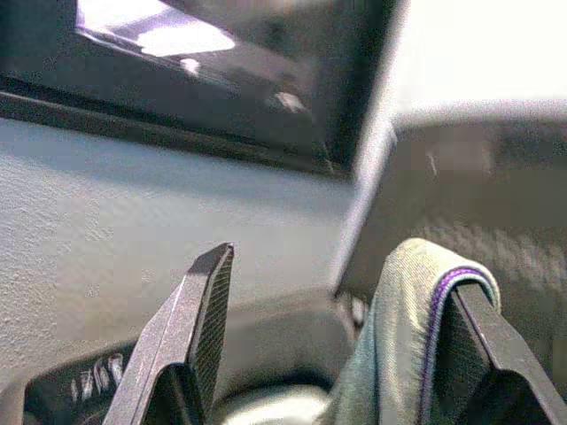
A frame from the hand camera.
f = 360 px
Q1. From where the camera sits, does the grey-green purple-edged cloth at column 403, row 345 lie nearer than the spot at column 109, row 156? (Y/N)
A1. Y

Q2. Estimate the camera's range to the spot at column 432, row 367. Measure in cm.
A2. Its depth is about 8.2 cm.

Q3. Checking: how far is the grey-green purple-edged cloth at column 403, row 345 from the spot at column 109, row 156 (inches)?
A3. About 16.4 in, straight-line.

